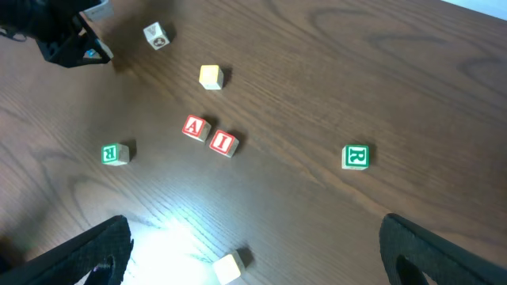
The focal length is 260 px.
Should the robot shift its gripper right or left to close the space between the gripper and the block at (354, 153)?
right
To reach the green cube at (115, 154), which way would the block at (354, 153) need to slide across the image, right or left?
left
